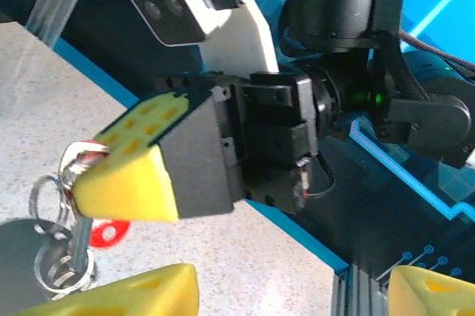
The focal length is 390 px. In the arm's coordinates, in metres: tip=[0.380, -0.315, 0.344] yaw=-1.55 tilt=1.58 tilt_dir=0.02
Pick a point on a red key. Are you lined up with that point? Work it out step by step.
Red key: pixel (112, 231)
Spot straight below the gripper: below the picture
Error right in the picture ~ -0.041 m
Error up in the picture ~ 0.066 m
Picture right, in the arm's axes = (cos(yaw), sin(yaw)) = (cos(-1.55), sin(-1.55)) = (0.021, -1.000)
Picture up, in the arm's axes = (-sin(yaw), cos(yaw)) = (1.000, 0.021)
Move = error right * picture right + error up * picture up = -0.041 * (0.021, -1.000) + 0.066 * (1.000, 0.021) = (0.065, 0.042) m
Goal = tip + move = (0.380, -0.315) + (0.065, 0.042) = (0.445, -0.273) m
Distance to move = sqrt(0.065**2 + 0.042**2) = 0.077 m
Lined up (within 0.02 m)? 0.077 >= 0.02, so no
